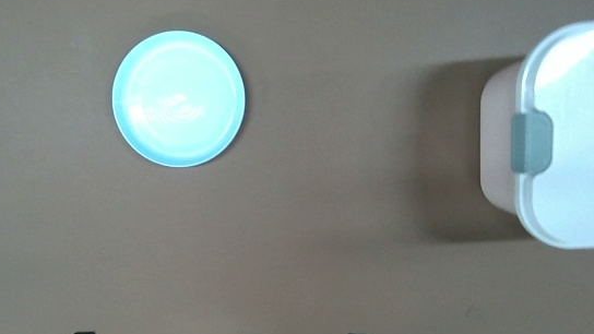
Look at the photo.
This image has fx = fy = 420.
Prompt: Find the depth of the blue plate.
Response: 0.593 m

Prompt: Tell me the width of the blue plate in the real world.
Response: 0.183 m

